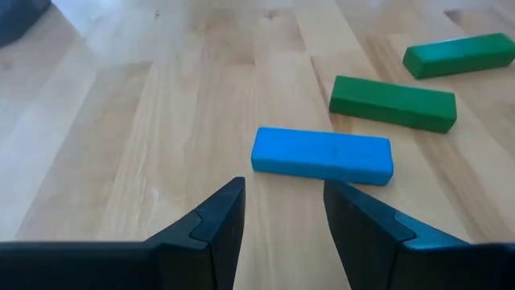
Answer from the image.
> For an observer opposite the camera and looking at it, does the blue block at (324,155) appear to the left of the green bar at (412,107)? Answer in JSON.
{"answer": "no"}
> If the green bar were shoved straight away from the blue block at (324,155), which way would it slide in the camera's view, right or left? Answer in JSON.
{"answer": "right"}
